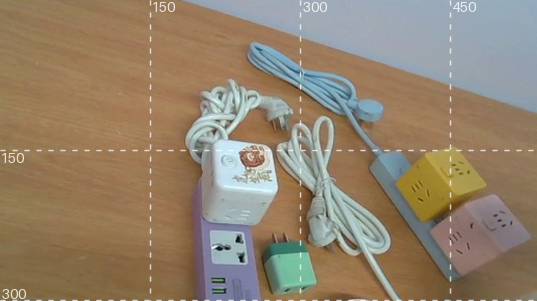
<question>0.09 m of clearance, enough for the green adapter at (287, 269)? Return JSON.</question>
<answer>{"value": true}</answer>
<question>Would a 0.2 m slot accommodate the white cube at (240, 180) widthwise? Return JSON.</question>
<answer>{"value": true}</answer>
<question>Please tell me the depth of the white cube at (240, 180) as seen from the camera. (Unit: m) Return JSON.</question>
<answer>{"value_m": 0.342}</answer>
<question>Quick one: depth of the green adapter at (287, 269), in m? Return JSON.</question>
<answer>{"value_m": 0.382}</answer>
